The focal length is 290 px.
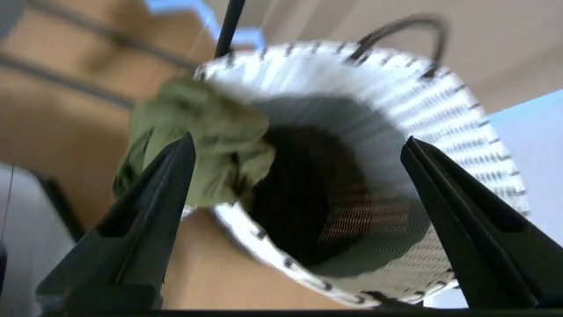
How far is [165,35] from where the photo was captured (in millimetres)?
713

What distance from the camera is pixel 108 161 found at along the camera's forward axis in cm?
62.0

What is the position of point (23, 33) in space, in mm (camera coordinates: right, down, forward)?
(-548, -270, 597)

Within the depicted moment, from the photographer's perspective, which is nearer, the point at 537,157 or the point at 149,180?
the point at 149,180

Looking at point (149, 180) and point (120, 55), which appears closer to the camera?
point (149, 180)

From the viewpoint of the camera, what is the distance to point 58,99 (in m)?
0.603

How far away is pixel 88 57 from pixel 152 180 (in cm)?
70.5

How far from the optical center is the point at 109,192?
0.614 meters

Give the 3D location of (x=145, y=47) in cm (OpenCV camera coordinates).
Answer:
(-33.2, -27.6, 69.2)

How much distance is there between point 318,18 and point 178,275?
703mm

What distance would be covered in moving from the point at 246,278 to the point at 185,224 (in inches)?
7.77

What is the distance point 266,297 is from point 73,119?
1.970 ft

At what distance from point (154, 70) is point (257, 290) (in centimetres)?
59.2

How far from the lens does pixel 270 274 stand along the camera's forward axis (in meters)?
0.719

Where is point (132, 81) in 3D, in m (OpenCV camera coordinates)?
(-0.351, -0.188, 0.669)

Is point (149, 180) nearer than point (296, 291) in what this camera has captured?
Yes

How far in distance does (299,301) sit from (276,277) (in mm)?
89

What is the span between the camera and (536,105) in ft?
2.091

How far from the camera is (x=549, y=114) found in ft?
2.011

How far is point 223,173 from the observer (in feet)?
0.914

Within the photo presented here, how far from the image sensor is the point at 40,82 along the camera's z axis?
1.948 ft
